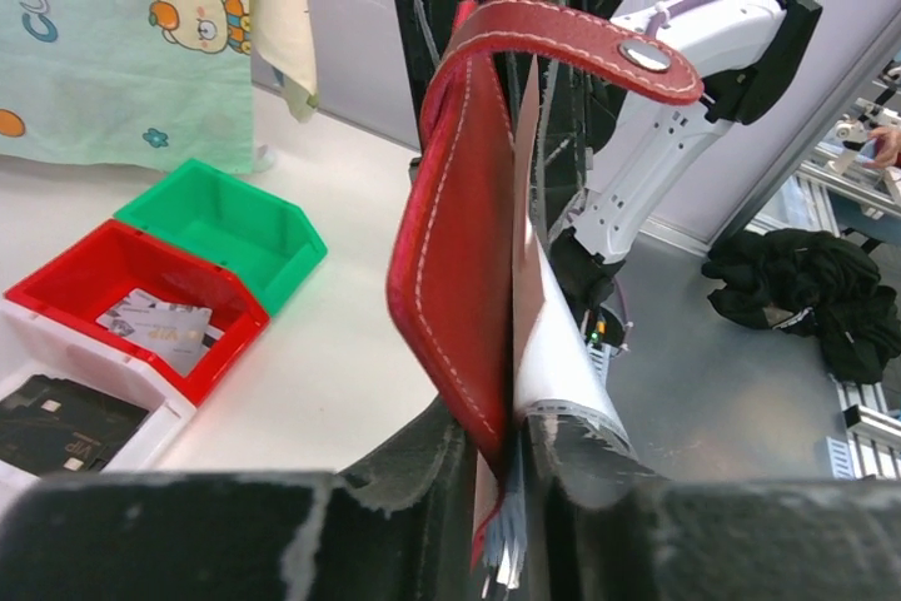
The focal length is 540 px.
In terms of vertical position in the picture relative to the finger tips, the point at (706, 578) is further down.
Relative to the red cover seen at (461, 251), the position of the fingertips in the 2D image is lower.
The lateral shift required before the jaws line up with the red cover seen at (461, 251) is 6 millimetres to the left.
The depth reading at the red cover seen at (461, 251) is 93 millimetres.
